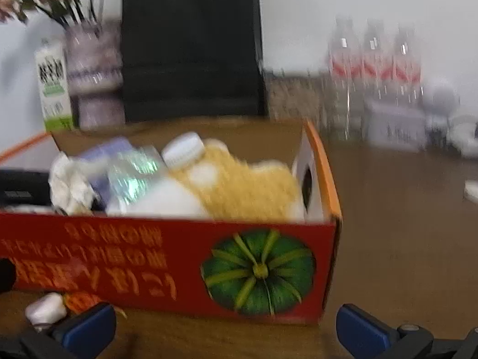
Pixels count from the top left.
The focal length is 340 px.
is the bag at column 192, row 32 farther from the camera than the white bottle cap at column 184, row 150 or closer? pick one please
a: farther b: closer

a

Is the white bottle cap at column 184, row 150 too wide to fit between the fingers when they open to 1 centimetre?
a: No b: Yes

b

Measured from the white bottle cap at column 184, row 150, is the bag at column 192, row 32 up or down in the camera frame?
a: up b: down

a

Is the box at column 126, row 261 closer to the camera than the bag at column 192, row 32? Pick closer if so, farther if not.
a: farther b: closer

b

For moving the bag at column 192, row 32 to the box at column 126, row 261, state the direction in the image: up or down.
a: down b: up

a

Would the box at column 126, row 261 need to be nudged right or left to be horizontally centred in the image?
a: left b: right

b

